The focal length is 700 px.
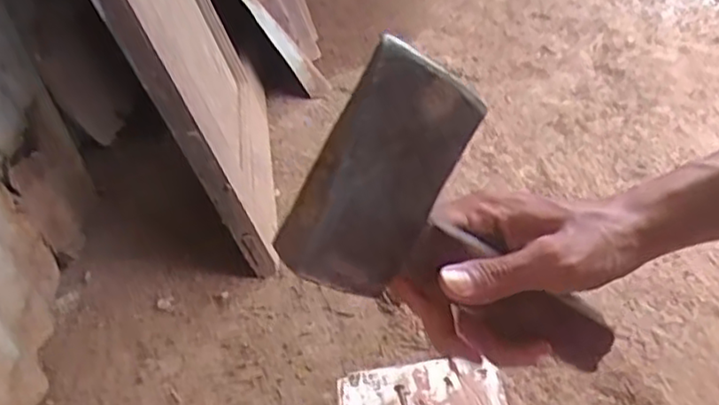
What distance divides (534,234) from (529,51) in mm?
811

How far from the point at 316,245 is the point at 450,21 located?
992mm

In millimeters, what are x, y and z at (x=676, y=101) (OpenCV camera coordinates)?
(432, -138, 956)

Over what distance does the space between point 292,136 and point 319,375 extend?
44.1cm

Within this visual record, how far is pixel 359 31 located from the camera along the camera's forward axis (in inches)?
50.65

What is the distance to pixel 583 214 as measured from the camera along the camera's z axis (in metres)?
0.369

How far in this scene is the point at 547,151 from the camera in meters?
0.914

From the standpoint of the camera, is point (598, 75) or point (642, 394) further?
point (598, 75)

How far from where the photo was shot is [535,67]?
3.534 ft

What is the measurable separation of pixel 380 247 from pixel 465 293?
0.159 feet

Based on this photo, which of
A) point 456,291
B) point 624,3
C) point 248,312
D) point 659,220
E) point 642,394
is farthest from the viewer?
point 624,3

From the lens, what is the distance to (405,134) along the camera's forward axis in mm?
310

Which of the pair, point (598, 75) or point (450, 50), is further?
point (450, 50)

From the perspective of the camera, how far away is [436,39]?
1.188 metres

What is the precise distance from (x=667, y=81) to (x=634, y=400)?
1.762 ft

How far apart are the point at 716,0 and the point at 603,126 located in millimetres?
414

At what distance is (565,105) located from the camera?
3.247 feet

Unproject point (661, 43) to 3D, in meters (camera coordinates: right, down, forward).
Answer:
(0.464, -0.244, 1.077)

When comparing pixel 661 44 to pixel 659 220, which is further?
pixel 661 44

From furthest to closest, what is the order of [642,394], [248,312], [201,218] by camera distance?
[201,218]
[248,312]
[642,394]

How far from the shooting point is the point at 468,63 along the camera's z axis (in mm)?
1128

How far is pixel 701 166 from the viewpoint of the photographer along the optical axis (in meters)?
0.393

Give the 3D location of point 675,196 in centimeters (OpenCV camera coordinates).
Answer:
(17.2, -0.3, 38.3)
